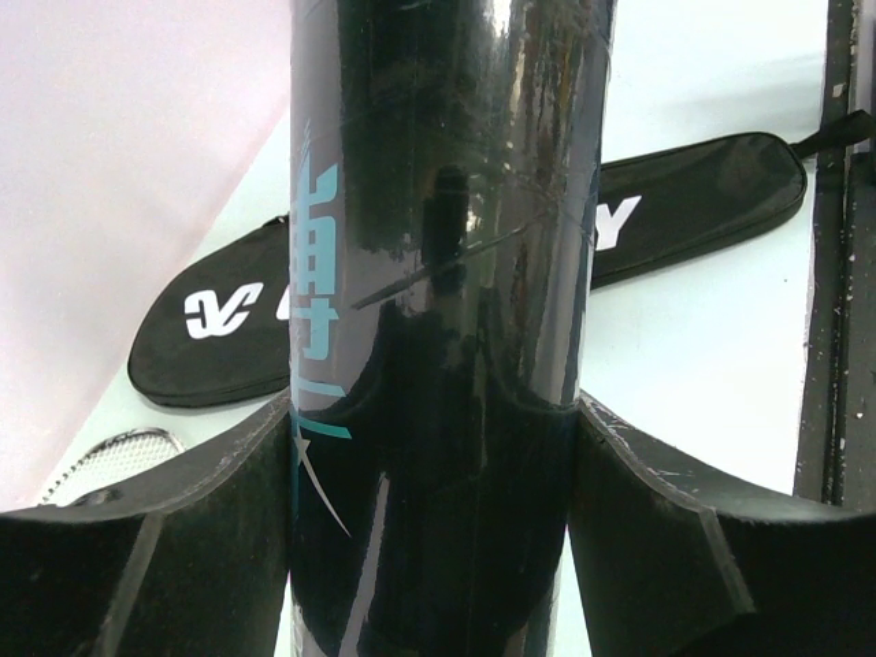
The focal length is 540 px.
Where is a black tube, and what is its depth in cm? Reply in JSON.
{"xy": [448, 115], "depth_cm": 9.2}
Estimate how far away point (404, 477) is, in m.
0.10
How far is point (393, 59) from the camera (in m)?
0.09
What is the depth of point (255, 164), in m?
0.78
